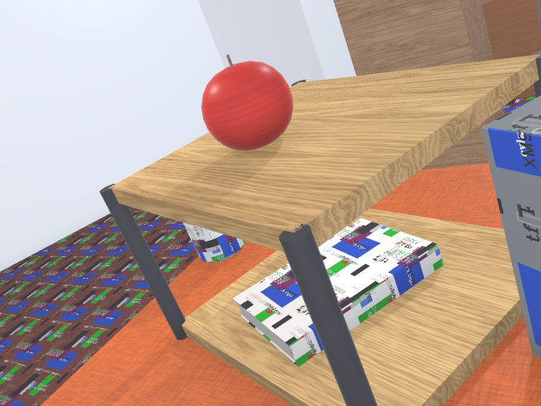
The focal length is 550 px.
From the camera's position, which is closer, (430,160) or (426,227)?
(430,160)

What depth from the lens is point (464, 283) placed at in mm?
515

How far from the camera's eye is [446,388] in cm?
42.3

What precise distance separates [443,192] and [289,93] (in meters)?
0.338

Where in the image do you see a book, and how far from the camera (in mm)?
(357, 279), 540 mm

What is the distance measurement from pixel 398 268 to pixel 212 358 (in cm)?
21.7

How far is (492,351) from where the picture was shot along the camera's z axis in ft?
1.488

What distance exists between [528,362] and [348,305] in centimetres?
15.1

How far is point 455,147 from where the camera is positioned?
7.298 ft

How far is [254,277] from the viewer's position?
0.667 m

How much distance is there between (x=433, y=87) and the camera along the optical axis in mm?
475

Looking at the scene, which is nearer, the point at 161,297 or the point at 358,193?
the point at 358,193

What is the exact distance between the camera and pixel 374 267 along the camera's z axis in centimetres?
54.6

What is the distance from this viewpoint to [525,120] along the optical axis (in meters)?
0.349

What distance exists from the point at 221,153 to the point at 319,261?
0.238m

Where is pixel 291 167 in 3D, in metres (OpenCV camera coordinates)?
(0.016, -0.027, 0.421)

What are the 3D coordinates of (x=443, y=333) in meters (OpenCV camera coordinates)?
(0.145, 0.110, 0.467)
